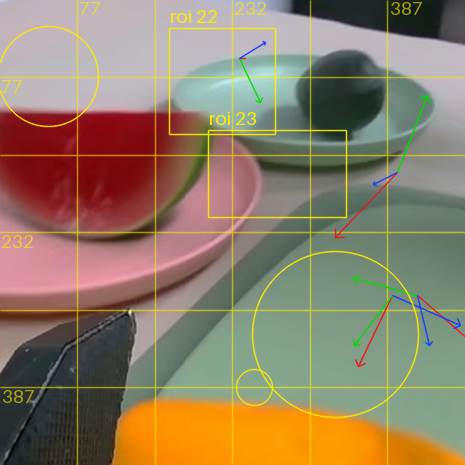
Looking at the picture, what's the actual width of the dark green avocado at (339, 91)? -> roughly 0.060 meters
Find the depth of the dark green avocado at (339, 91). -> roughly 0.378 meters
